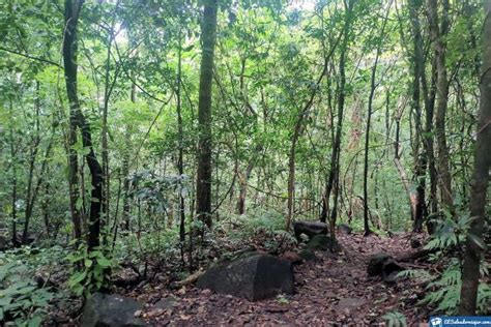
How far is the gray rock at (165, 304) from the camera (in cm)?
456.8
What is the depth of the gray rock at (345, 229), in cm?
919.9
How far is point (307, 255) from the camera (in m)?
6.051
